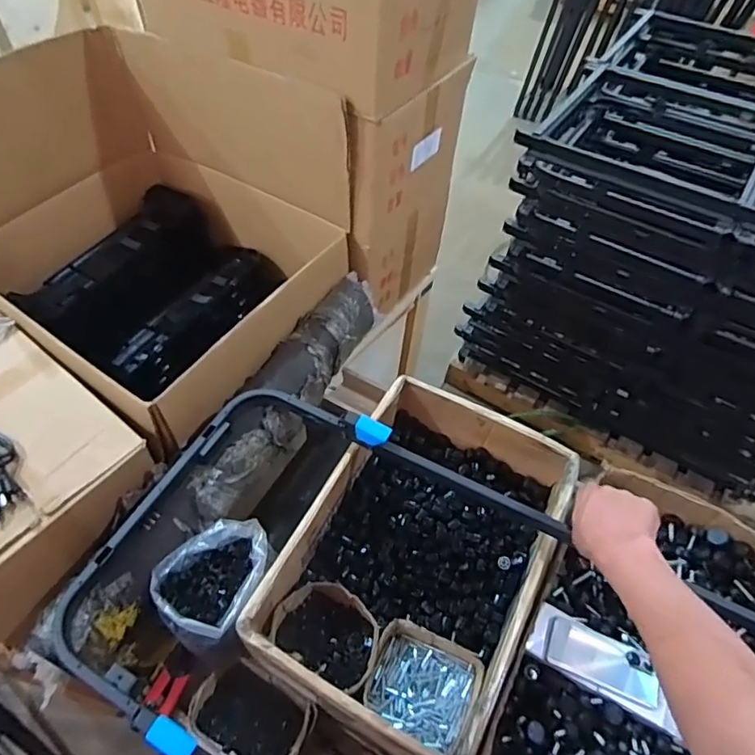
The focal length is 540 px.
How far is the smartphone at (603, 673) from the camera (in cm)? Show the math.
Opposite edges: (525, 644), (680, 734)
True size across the line of sight ≈ 26.6 cm
Size in pixels = √((680 − 525)² + (734 − 644)²) = 179 px
Depth = focal length × true size / size in pixels = 540 × 26.6 / 179 = 80.2 cm
